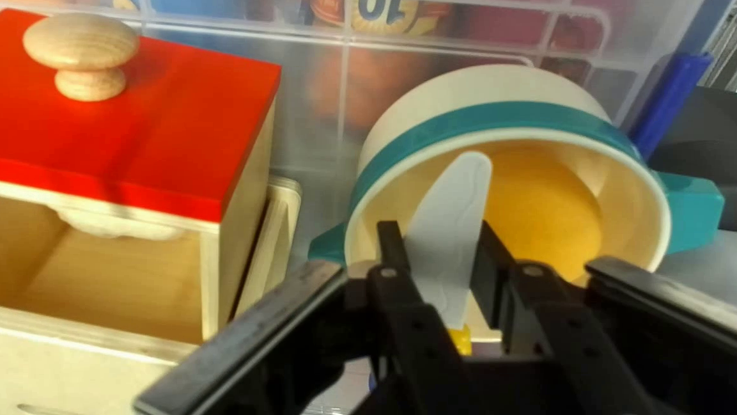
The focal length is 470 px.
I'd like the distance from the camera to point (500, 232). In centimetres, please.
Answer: 18.7 centimetres
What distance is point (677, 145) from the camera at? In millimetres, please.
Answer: 322 millimetres
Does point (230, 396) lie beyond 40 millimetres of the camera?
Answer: yes
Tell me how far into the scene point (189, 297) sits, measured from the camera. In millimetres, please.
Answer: 238 millimetres
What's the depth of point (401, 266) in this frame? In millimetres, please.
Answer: 131 millimetres
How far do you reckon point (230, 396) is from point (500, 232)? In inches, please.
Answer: 5.1 inches
